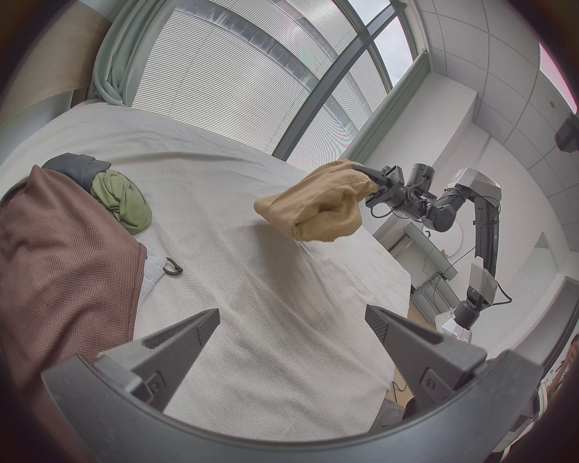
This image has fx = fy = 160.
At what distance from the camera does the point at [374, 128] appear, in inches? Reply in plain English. From the lens, the point at [374, 128] is about 62.2 inches away.
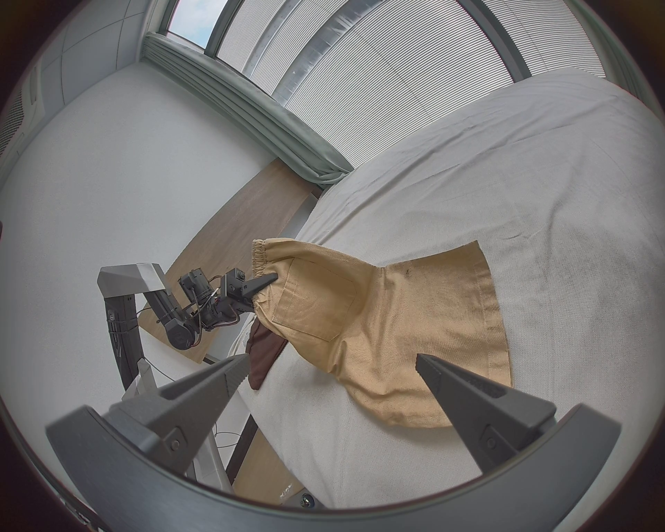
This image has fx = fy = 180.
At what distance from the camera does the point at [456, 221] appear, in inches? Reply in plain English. From the lens, the point at [456, 221] is about 11.8 inches away.
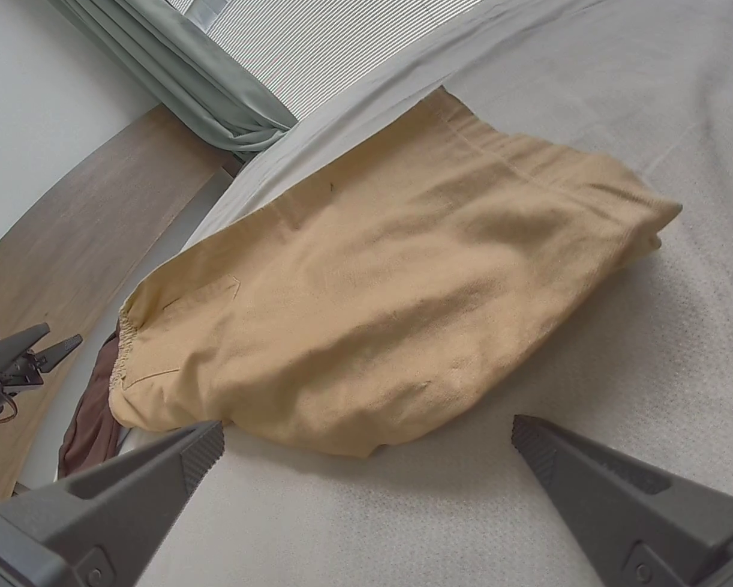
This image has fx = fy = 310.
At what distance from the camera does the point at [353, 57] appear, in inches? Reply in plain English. From the lens, the point at [353, 57] is about 37.5 inches away.
